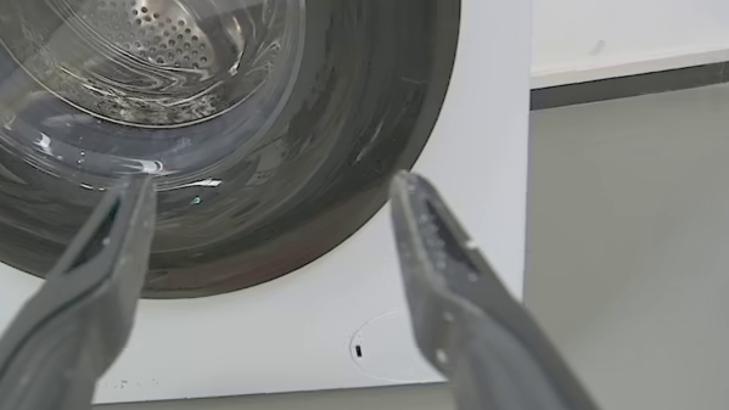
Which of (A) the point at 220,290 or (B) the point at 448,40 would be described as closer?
(B) the point at 448,40

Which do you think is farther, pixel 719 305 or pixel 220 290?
pixel 719 305

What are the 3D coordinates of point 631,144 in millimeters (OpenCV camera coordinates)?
(448, -109, 1106)

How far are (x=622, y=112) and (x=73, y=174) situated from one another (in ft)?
3.327

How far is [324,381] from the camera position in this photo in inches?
27.61

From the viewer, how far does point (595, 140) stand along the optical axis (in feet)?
3.690

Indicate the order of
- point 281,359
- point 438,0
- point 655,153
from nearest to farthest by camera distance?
point 438,0 → point 281,359 → point 655,153

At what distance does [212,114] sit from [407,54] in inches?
7.13

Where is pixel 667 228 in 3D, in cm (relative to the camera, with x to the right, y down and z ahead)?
(42.0, 2.9, 92.8)

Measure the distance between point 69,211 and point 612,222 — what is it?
76.8 centimetres

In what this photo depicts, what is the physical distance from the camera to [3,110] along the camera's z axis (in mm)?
461

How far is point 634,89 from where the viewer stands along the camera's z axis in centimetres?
120.6

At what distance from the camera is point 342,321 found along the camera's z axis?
0.639 metres

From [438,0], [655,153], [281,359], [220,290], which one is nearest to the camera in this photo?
[438,0]

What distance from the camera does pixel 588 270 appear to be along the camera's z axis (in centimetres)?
87.8

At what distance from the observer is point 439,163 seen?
0.516 m

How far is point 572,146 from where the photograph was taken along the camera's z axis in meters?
1.122

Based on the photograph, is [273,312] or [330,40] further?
[273,312]

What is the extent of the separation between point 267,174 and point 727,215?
2.437 ft

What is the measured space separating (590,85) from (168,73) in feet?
3.030

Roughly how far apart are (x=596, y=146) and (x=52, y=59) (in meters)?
0.923

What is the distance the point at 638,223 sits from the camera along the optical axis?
943mm

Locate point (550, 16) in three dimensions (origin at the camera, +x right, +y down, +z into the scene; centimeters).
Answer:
(31.8, -33.2, 108.5)
